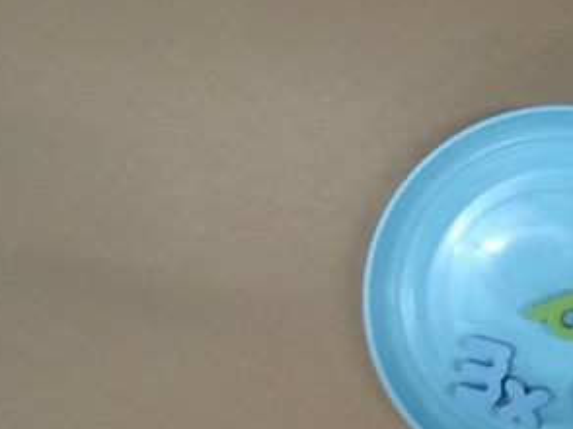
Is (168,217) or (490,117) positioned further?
(168,217)

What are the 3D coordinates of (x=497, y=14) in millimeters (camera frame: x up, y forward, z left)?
(107, 401, -113)

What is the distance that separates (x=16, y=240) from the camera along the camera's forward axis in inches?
19.80

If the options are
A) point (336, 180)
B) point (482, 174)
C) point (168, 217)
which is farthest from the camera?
point (168, 217)

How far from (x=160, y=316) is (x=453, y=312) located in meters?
0.178

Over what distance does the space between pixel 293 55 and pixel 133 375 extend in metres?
0.215

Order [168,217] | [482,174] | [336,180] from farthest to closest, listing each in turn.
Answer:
[168,217], [336,180], [482,174]

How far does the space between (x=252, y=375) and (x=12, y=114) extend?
222mm

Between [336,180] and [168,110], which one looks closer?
[336,180]

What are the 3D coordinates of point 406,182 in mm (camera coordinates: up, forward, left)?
(16, 389, -62)

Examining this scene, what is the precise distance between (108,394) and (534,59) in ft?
1.058

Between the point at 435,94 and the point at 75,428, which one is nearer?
the point at 435,94

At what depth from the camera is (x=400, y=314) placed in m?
0.406

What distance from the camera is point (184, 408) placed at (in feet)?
1.521

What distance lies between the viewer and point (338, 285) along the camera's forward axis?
43.1cm

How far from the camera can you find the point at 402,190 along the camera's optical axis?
0.390m

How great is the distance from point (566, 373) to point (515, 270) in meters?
0.062

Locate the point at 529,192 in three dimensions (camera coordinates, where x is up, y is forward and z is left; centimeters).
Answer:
(1.2, 39.0, -12.8)

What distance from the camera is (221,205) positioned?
1.494 feet

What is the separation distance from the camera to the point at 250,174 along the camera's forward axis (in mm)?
449

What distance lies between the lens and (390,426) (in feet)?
1.377

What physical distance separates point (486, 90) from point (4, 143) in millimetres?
300

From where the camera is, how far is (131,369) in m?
0.476
